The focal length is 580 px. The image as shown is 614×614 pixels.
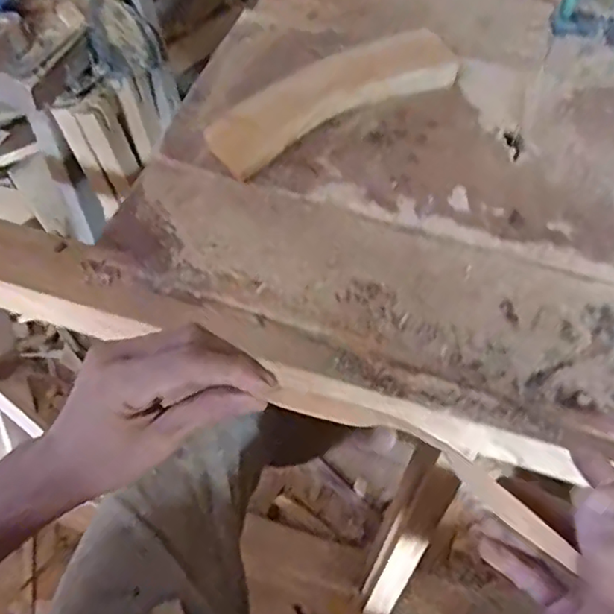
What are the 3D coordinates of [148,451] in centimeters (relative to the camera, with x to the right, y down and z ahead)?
(-9.3, 8.5, 33.9)

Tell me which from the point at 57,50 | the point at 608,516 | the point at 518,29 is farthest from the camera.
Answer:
the point at 57,50

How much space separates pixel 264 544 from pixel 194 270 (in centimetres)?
78.7

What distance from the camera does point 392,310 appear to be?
45.8cm

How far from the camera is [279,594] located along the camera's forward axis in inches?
41.78

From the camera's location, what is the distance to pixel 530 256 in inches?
18.94

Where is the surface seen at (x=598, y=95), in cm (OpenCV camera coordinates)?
(29.2, -21.1, 57.6)

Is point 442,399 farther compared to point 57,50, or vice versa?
point 57,50

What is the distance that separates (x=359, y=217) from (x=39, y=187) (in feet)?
3.030

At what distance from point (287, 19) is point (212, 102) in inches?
6.21

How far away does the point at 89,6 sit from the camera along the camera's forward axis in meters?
0.825

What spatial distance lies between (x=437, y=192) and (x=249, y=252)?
0.569 ft

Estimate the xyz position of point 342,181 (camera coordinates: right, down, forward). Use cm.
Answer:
(3.2, -11.2, 51.3)

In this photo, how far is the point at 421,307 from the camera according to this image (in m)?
0.460

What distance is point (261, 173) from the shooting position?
512 millimetres

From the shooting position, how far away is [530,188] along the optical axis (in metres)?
0.513

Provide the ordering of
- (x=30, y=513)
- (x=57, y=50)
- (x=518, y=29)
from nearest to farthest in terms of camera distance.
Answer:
(x=30, y=513), (x=518, y=29), (x=57, y=50)

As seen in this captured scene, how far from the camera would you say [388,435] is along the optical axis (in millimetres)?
1065

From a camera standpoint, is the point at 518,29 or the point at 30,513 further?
the point at 518,29

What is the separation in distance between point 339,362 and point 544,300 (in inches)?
10.73

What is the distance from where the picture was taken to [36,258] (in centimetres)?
74.6

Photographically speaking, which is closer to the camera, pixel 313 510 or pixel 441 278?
pixel 441 278

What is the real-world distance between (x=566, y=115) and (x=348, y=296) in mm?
296
